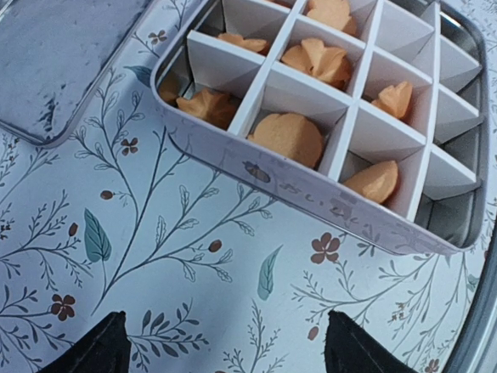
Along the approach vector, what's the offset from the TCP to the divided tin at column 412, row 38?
About 12.2 centimeters.
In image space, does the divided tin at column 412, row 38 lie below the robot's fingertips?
No.
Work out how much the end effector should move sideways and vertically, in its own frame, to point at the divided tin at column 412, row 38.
12.9 centimeters to the right, 11.1 centimeters up.
